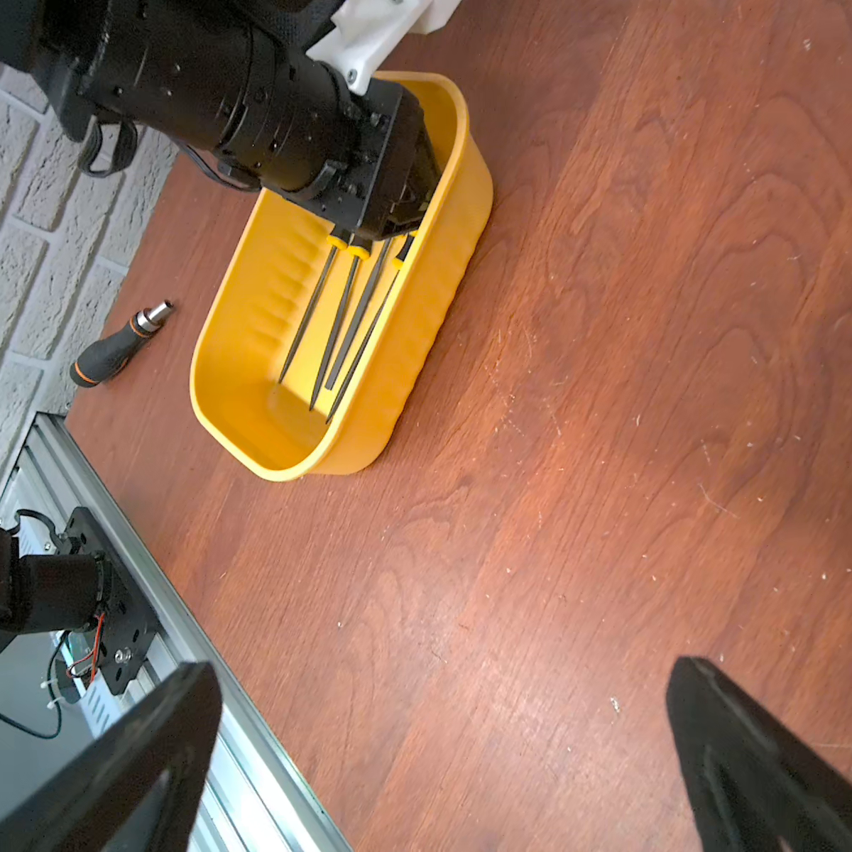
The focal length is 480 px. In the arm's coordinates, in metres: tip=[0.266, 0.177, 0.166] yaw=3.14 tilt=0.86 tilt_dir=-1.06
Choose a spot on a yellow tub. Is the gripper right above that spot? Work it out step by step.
Yellow tub: pixel (253, 412)
Where the gripper would land: (615, 613)
Gap right in the image ≈ -0.251 m
Gap up in the image ≈ 0.121 m
Image right, in the arm's axes = (cos(yaw), sin(yaw)) = (cos(3.14), sin(3.14)) = (-1.000, 0.002)
Image up, in the arm's axes = (-sin(yaw), cos(yaw)) = (-0.002, -1.000)
Move = gap right × image right + gap up × image up = -0.251 × (-1.000, 0.002) + 0.121 × (-0.002, -1.000) = (0.251, -0.122) m
Target = tip + move = (0.266, 0.177) + (0.251, -0.122) = (0.517, 0.055) m
Length of the move = √(0.251² + (-0.122)²) = 0.279 m
Lined up (within 0.02 m)? 0.279 ≥ 0.02, so no
